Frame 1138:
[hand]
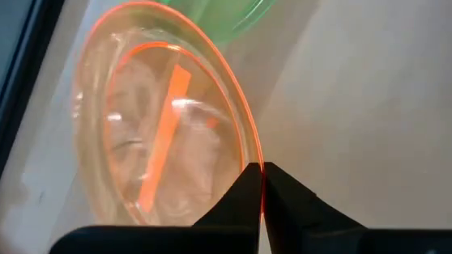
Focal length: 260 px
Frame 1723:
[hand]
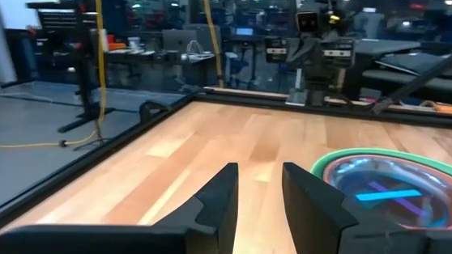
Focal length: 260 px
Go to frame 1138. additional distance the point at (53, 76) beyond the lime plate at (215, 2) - 7.6 cm
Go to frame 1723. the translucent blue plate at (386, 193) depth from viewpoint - 33.4 cm
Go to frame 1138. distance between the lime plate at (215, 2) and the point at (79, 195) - 23.1 cm
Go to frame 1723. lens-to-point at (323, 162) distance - 38.5 cm
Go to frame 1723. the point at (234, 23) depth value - 337.4 cm
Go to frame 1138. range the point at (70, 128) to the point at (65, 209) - 8.6 cm
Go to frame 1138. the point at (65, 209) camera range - 28.0 cm
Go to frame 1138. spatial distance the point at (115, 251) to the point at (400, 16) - 19.9 cm
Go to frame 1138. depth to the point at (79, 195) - 27.3 cm
